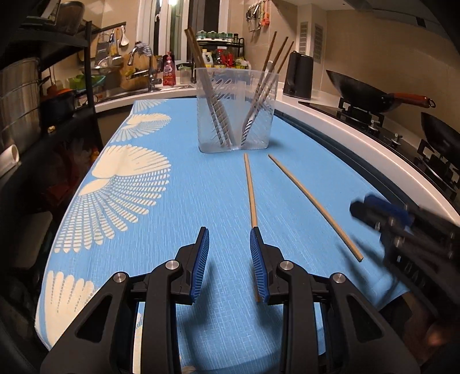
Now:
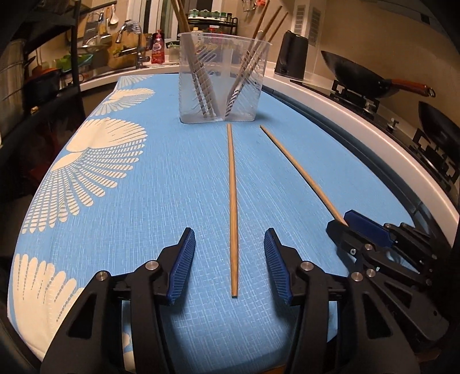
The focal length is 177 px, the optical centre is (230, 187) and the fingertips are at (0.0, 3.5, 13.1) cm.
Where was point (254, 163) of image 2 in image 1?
[269, 191]
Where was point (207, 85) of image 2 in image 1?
[224, 118]
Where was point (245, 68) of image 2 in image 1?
[257, 99]
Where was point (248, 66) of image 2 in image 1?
[260, 97]
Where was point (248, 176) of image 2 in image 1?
[264, 203]
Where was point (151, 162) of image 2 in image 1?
[178, 191]
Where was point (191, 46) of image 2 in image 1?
[207, 81]
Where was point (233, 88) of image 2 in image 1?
[247, 118]
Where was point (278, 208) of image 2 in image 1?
[291, 230]
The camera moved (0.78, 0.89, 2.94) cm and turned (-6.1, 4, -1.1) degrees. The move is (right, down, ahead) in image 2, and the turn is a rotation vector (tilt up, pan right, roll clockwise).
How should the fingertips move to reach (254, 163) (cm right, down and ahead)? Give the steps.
Same point in image 1: (269, 191)
Lens distortion: small
Without the rotation = (269, 191) rotated by (6.1, -4, 1.1) degrees = (256, 173)
Shift in y = 173 − 163 = 10 px
Pixels from centre = 173 − 187 = -14 px
Depth = (focal length × move down − pixels from centre × move ahead) ÷ shift = (177 × 0.89 − (-14) × 2.94) ÷ 10 = (157.53 − (-41.16)) ÷ 10 = 198.69 ÷ 10 = 19.9 cm
Right of the camera = (x − centre x) × depth ÷ focal length = (254 − 230) × 19.9 ÷ 177 = 2.7 cm
Down from the camera = (y − centre y) × depth ÷ focal length = (163 − 187) × 19.9 ÷ 177 = -2.7 cm
From the fingertips = (right, down, depth) − fingertips = (2.7, -2.7, 19.9) − (0.0, 3.5, 13.1) = (2.7, -6.2, 6.8) cm
Between the fingers? no
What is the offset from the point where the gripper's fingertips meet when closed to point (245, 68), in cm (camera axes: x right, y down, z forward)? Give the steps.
Same point in image 1: (257, 99)
Lens distortion: too large to triangulate
Estimated depth ≈ 24.4 cm
Right of the camera ≈ 2.5 cm
Down from the camera ≈ -19.6 cm
From the fingertips = (right, down, depth) − fingertips = (2.5, -19.6, 24.4) − (0.0, 3.5, 13.1) = (2.5, -23.1, 11.3) cm
Between the fingers? no
